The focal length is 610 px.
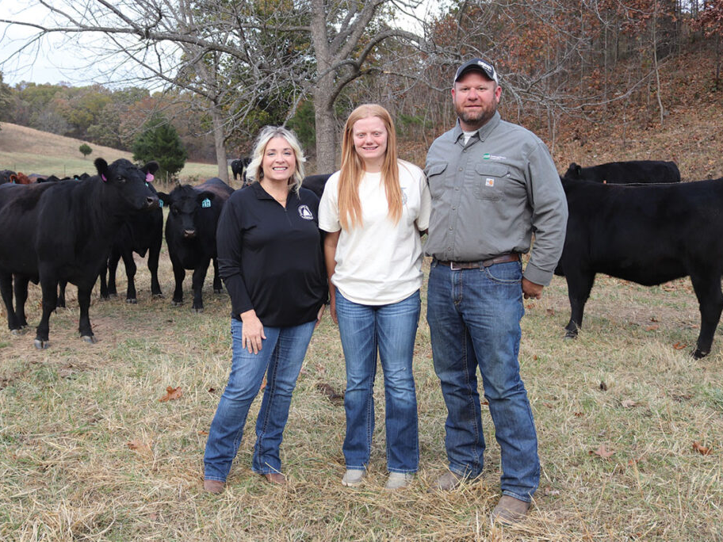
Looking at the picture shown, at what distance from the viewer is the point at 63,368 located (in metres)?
6.07

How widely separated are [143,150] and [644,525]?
3017 cm

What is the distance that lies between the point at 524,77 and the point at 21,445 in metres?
9.55

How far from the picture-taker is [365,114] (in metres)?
3.36

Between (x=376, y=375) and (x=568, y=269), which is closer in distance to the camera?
(x=376, y=375)

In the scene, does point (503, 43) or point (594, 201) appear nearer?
point (594, 201)

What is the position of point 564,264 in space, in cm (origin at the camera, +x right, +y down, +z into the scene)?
(256, -9, 772)

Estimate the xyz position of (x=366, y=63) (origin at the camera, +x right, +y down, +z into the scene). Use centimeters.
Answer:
(14, -555, 1641)

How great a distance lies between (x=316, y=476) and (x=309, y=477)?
0.15ft

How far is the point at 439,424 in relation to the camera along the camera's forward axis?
4.70 m

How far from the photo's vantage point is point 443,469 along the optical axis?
395 cm

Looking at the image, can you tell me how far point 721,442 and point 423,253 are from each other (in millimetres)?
2528

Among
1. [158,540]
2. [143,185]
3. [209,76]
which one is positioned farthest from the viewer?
[209,76]

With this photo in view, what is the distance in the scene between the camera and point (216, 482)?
3.68 meters

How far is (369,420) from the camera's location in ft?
12.3

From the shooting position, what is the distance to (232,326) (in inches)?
142

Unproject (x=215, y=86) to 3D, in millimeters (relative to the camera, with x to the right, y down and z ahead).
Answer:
(-3210, -4046, 13474)

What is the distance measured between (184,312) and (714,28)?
2248 centimetres

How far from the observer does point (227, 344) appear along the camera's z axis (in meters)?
7.09

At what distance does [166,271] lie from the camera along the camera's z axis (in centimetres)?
1259

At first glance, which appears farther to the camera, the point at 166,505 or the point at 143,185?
the point at 143,185

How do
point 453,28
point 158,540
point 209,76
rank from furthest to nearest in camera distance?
point 209,76
point 453,28
point 158,540

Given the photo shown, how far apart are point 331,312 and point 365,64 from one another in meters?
13.8
